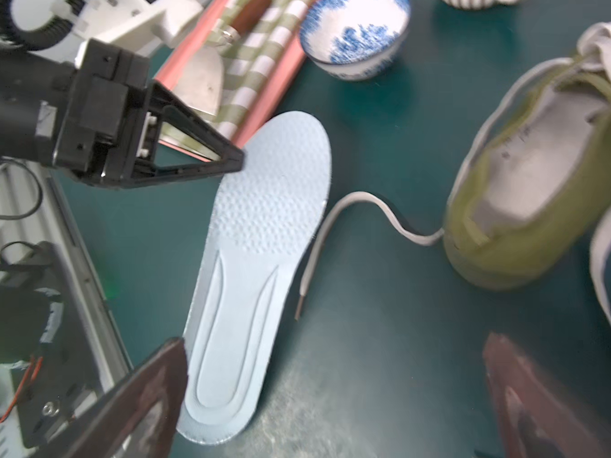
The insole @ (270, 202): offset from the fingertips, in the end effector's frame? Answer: Left: 5.0 centimeters / down: 3.8 centimeters / forward: 15.8 centimeters.
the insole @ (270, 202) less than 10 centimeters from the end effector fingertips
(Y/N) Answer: N.
